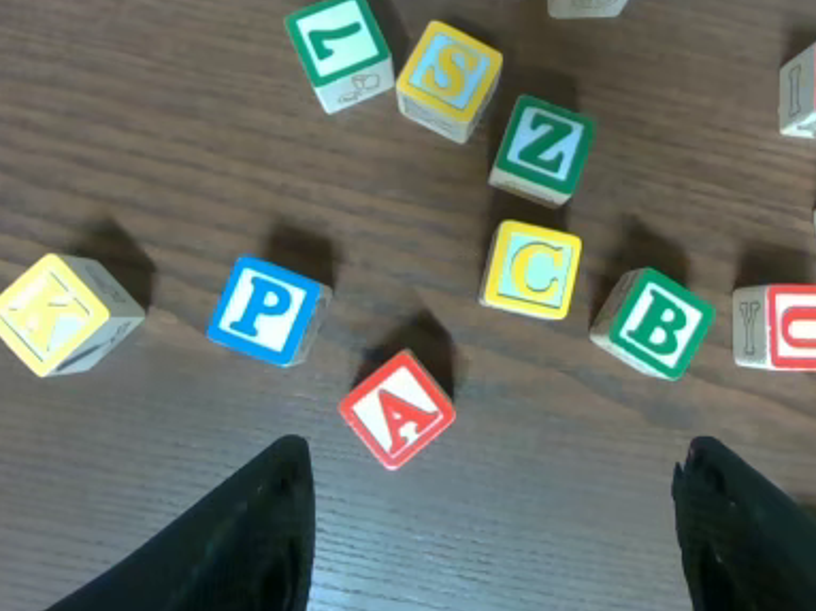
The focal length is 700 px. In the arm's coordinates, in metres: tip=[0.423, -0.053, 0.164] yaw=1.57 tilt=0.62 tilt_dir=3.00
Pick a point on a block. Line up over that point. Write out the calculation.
Block: at (67, 314)
Going straight down, the gripper lands at: (444, 399)
Gap right in the picture ≈ -0.125 m
Gap up in the picture ≈ 0.026 m
Picture right, in the arm's axes = (cos(yaw), sin(yaw)) = (cos(1.57), sin(1.57)) = (0.001, 1.000)
Picture up, in the arm's axes = (-sin(yaw), cos(yaw)) = (-1.000, 0.001)
Move = gap right × picture right + gap up × picture up = -0.125 × (0.001, 1.000) + 0.026 × (-1.000, 0.001) = (-0.026, -0.125) m
Target = tip + move = (0.423, -0.053) + (-0.026, -0.125) = (0.397, -0.178) m
Length of the move = √((-0.026)² + (-0.125)²) = 0.128 m
Lined up to begin with (within 0.02 m)? 0.128 ≥ 0.02, so no
